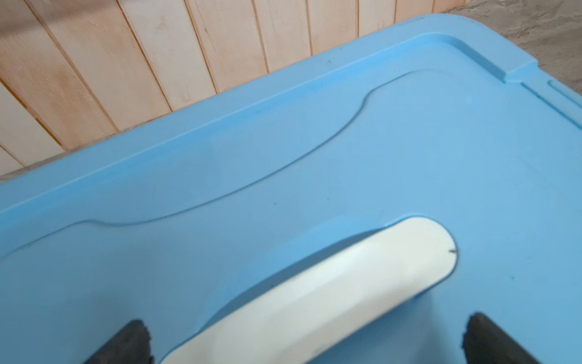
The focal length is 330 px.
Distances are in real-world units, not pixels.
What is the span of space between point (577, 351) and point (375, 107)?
0.12 m

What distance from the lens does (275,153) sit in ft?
0.52

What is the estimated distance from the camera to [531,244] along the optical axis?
12.1 centimetres

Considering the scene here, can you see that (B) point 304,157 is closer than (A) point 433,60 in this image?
Yes

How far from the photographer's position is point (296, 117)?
16.9cm

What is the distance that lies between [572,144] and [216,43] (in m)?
0.37

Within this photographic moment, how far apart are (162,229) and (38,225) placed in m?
0.06

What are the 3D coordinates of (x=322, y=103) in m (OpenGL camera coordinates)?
(0.017, 0.040, -0.172)

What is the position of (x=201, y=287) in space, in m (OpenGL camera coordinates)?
(-0.033, -0.036, -0.130)

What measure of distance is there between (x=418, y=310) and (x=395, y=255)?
18mm

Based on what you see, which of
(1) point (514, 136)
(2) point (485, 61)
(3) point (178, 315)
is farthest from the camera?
(2) point (485, 61)

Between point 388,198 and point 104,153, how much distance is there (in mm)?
139

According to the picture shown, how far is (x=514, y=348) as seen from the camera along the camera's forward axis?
0.256 feet

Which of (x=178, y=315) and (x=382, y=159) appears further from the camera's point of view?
(x=382, y=159)

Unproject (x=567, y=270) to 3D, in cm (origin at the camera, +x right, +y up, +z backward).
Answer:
(9.8, -2.9, -11.4)

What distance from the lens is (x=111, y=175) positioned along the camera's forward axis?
0.16 m

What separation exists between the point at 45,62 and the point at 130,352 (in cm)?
37.8

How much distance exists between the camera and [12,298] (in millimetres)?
137

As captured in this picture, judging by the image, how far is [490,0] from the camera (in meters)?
0.50

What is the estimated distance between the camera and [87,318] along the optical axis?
0.13 meters

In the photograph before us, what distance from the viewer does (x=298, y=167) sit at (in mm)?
152

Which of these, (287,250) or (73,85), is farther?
(73,85)

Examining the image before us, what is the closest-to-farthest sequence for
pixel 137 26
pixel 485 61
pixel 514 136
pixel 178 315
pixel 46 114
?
pixel 178 315
pixel 514 136
pixel 485 61
pixel 137 26
pixel 46 114
